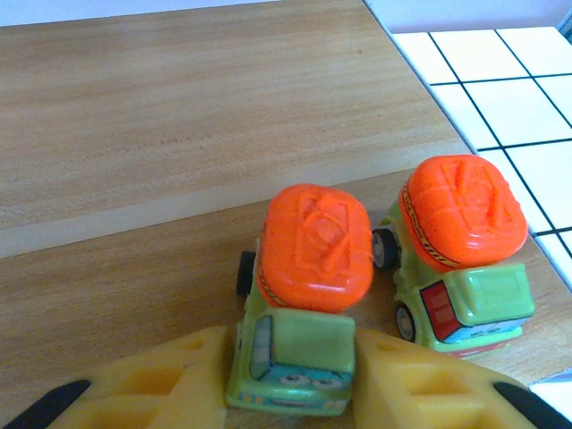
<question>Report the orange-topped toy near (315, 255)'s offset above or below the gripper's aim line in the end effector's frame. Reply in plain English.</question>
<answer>Jog 3.3 centimeters up.</answer>
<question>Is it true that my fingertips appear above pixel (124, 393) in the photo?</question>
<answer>Yes.</answer>
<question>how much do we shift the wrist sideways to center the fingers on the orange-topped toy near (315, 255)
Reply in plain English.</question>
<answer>0.5 centimeters to the right, roughly.</answer>
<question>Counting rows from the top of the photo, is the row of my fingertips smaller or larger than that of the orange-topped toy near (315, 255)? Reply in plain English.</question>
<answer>The row number is larger for the fingertips.</answer>
